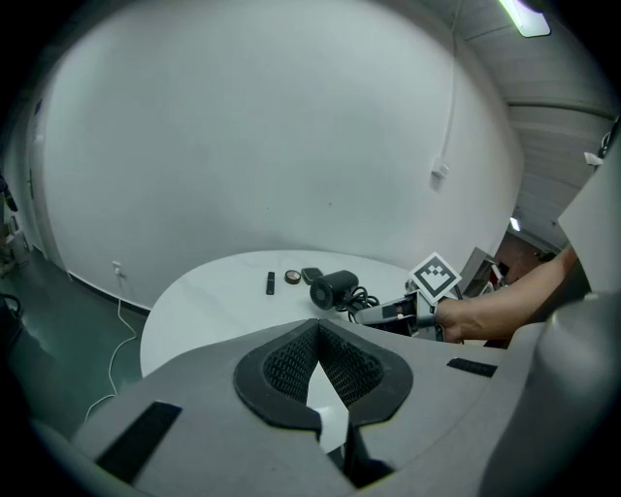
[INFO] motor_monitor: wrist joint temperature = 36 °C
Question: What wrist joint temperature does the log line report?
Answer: The log line reports a wrist joint temperature of 36 °C.

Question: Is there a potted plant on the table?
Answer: No, there is no potted plant on the table.

Question: Hey, which is nearer the camera, the surface at 288,309 or the surface at 265,347?
Answer: The surface at 265,347

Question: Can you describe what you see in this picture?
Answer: Past the dark gripper jaws, a white rounded table by a plain wall holds a black cylindrical object with a cable and a few small items, while a person's arm reaches in from the right near a black-and-white square marker.

Question: closest to cam between the surface at 417,307 and the surface at 235,345?
Answer: The surface at 235,345

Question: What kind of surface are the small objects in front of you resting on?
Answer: They are resting on a white table with a rounded edge.

Question: Need the closer of the surface at 401,344 and the surface at 303,182 to the camera.
Answer: The surface at 401,344

Question: please estimate depth for the point at 332,287
Answer: 30.1 centimeters

